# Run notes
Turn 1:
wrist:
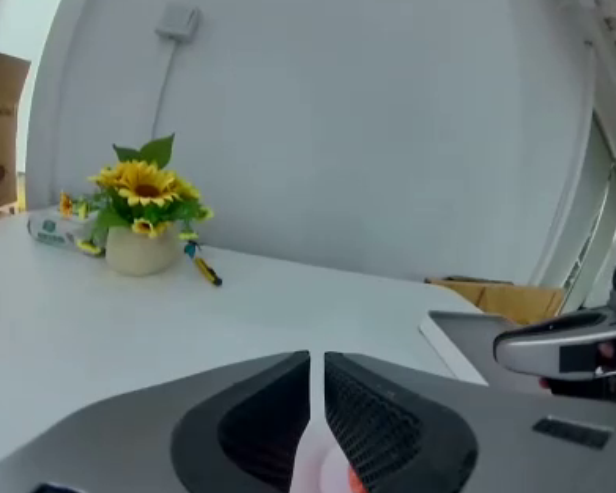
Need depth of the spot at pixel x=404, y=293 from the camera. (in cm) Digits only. 52
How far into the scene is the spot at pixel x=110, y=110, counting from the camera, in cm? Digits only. 42
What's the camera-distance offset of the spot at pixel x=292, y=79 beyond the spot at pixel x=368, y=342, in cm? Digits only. 17
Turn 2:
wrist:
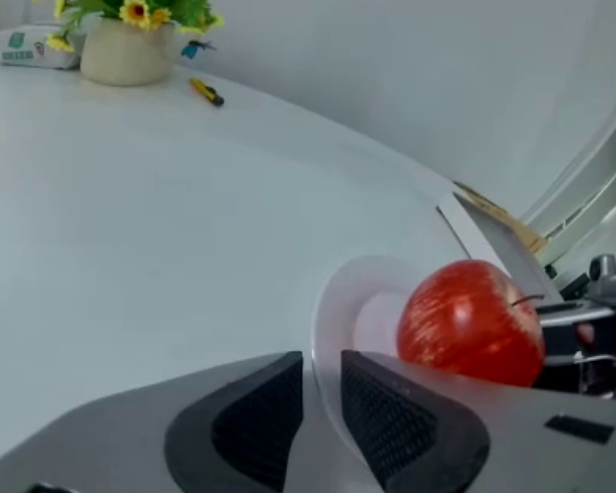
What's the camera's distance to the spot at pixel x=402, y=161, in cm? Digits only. 45
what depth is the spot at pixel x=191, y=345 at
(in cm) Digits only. 10
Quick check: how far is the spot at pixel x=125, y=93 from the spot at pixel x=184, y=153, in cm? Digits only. 14
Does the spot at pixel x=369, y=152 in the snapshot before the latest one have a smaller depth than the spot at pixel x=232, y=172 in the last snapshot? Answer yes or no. No
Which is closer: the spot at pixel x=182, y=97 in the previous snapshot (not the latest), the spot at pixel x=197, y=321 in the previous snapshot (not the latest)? spot at pixel x=197, y=321 in the previous snapshot (not the latest)
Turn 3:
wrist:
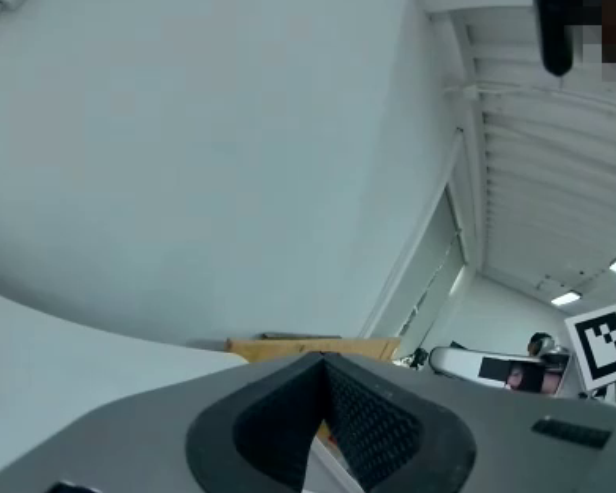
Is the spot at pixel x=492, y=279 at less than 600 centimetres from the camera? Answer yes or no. Yes
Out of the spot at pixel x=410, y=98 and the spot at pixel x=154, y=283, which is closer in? spot at pixel x=154, y=283
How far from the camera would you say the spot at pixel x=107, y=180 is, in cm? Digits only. 40
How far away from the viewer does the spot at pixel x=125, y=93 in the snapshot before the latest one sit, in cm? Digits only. 20
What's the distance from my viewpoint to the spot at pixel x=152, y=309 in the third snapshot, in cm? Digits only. 55
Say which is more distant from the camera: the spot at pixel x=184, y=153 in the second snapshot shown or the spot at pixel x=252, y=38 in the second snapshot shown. spot at pixel x=252, y=38 in the second snapshot shown
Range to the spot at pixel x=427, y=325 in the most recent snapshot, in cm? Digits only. 393
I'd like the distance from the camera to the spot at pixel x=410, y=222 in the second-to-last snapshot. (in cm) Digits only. 27
